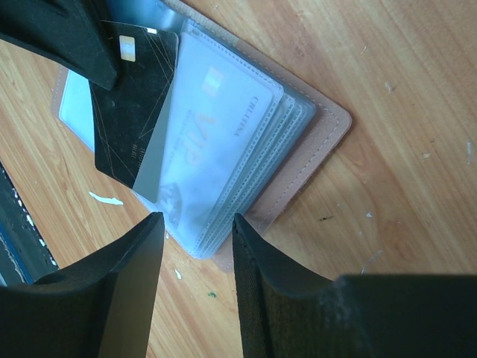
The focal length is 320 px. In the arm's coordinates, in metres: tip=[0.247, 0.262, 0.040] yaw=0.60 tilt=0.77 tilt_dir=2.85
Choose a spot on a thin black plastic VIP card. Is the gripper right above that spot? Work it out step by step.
Thin black plastic VIP card: at (126, 106)
Spot straight below the gripper: (199, 216)
Error right in the image ≈ -0.046 m
Error up in the image ≈ 0.050 m
Image right, in the arm's axes = (cos(yaw), sin(yaw)) = (cos(0.60), sin(0.60)) = (0.825, 0.565)
Image up, in the arm's axes = (-sin(yaw), cos(yaw)) = (-0.565, 0.825)
Move = error right × image right + error up × image up = -0.046 × (0.825, 0.565) + 0.050 × (-0.565, 0.825) = (-0.066, 0.015) m
New position = tip + move = (0.247, 0.262) + (-0.066, 0.015) = (0.181, 0.277) m
Length of the move = √((-0.066)² + 0.015²) = 0.068 m
Lined up (within 0.02 m)? 0.068 ≥ 0.02, so no
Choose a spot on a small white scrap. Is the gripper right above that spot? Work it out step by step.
Small white scrap: at (109, 201)
Spot straight below the gripper: (199, 216)
Error right in the image ≈ -0.088 m
Error up in the image ≈ -0.016 m (measured in the arm's xy plane; from this camera angle, the point appears above the landing spot)
Image right, in the arm's axes = (cos(yaw), sin(yaw)) = (cos(0.60), sin(0.60)) = (0.825, 0.565)
Image up, in the arm's axes = (-sin(yaw), cos(yaw)) = (-0.565, 0.825)
Move = error right × image right + error up × image up = -0.088 × (0.825, 0.565) + (-0.016) × (-0.565, 0.825) = (-0.064, -0.063) m
New position = tip + move = (0.247, 0.262) + (-0.064, -0.063) = (0.183, 0.199) m
Length of the move = √((-0.064)² + (-0.063)²) = 0.090 m
Lined up (within 0.02 m)? 0.090 ≥ 0.02, so no
